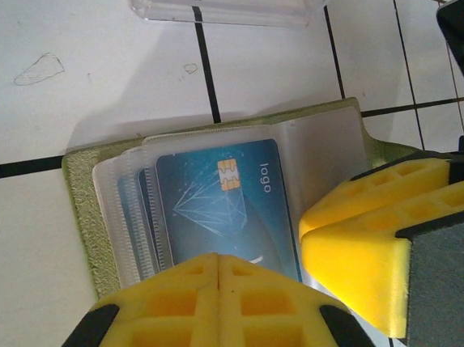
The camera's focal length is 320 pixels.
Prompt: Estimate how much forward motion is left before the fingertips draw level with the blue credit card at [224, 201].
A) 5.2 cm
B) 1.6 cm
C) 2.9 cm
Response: C) 2.9 cm

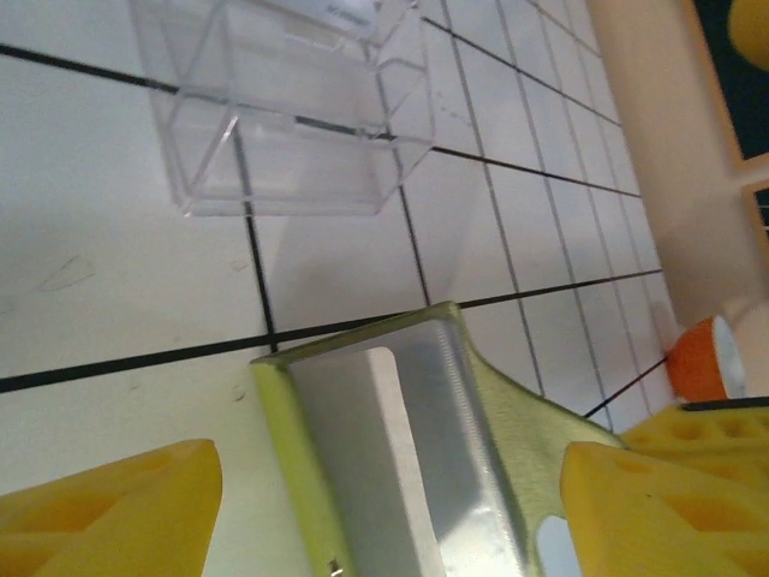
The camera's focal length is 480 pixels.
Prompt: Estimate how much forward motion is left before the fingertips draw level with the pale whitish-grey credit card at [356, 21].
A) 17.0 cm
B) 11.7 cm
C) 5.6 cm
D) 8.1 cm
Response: A) 17.0 cm

